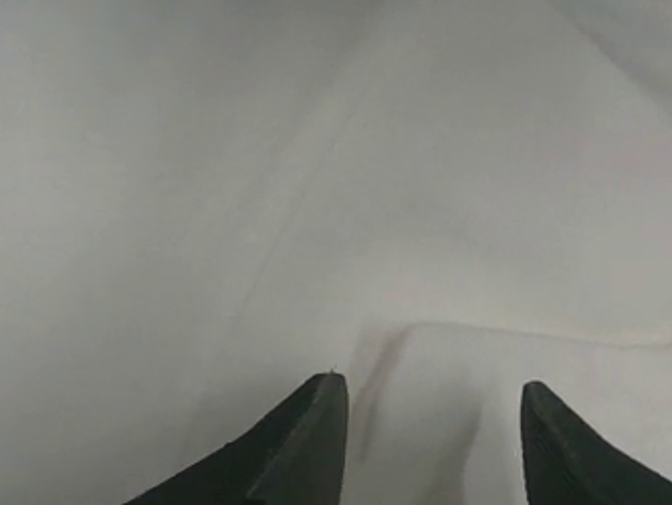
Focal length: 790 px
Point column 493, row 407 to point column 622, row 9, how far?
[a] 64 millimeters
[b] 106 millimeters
[b]

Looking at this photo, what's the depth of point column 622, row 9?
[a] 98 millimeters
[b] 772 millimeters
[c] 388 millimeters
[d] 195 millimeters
[d]

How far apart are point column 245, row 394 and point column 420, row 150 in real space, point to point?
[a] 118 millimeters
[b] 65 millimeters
[b]

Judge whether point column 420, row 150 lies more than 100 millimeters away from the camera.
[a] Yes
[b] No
[a]

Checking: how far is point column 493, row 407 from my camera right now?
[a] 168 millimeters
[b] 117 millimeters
[a]

